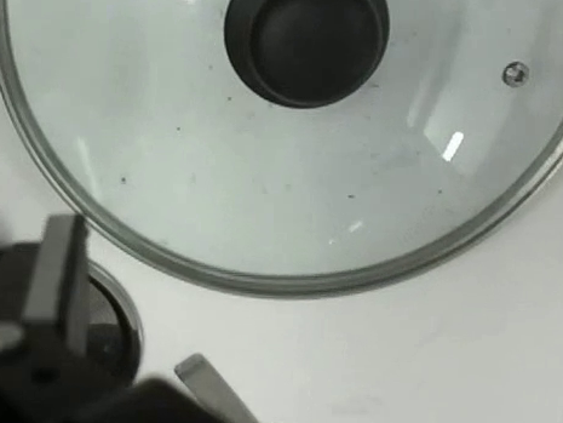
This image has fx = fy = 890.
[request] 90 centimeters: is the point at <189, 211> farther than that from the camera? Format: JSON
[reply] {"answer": false}
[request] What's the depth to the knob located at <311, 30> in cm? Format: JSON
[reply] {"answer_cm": 30.6}
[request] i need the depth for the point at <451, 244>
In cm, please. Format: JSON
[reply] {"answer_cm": 39.1}
